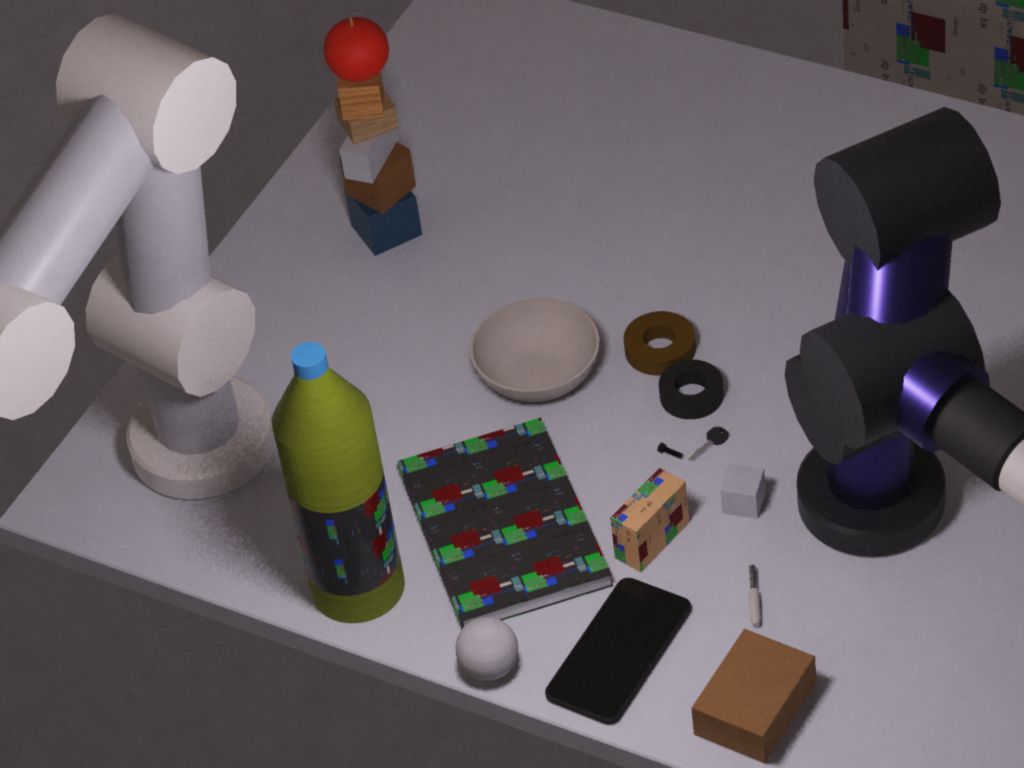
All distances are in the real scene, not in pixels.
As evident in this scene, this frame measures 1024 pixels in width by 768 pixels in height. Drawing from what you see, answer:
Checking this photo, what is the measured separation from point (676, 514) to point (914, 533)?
0.219 m

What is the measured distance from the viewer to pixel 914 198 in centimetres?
240.3

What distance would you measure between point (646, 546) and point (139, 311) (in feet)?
1.682

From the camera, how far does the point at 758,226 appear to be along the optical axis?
10.151 ft

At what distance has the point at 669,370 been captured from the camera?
2.941 metres

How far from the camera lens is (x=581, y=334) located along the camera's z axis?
2980mm

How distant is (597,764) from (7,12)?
6.007 feet

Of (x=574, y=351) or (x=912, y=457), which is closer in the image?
(x=912, y=457)

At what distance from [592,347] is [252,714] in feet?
3.625

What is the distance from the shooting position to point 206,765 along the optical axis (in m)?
3.828

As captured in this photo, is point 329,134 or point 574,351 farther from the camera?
point 329,134

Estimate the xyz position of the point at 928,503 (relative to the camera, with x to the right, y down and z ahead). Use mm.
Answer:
(381, 109, 2770)

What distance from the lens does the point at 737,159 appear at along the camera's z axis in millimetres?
3167

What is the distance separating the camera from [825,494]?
279.0 cm

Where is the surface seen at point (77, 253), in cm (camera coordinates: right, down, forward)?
(-37.2, -11.2, 259.4)

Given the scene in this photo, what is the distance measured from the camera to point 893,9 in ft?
13.758
